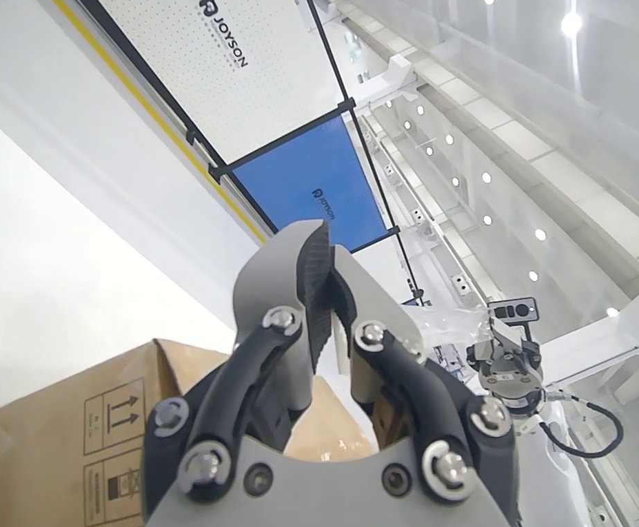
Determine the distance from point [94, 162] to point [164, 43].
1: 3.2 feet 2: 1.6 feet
1
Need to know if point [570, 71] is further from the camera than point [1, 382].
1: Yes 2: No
1
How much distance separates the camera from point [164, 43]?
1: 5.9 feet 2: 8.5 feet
1
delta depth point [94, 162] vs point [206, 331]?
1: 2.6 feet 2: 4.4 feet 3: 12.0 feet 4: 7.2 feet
1
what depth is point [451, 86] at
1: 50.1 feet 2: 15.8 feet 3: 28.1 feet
3
